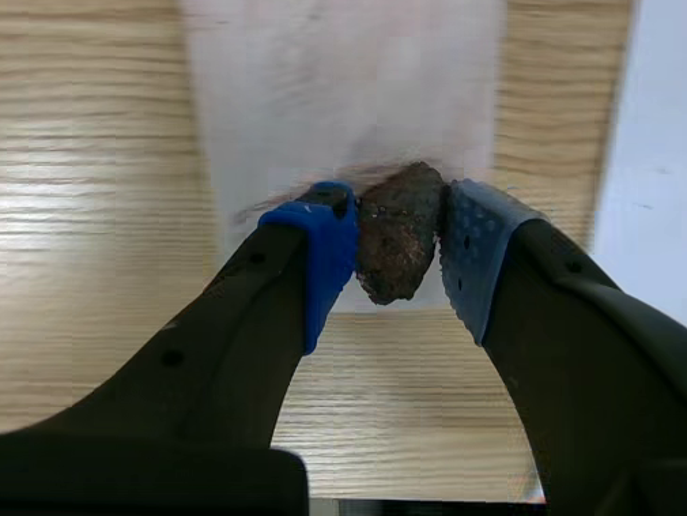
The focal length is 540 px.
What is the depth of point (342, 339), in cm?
15.0
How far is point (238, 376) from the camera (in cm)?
8.7
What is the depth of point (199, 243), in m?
0.14
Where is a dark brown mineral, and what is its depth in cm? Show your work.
Position in the image: (401, 210)
Endpoints: (360, 226), (435, 239)
Apparent size = sqrt((435 - 360)**2 + (239 - 226)**2) = 76 px
True size ~ 2.0 cm
Distance from the camera = focal length * true size / apparent size = 540 * 2.0 / 76 = 14.2 cm
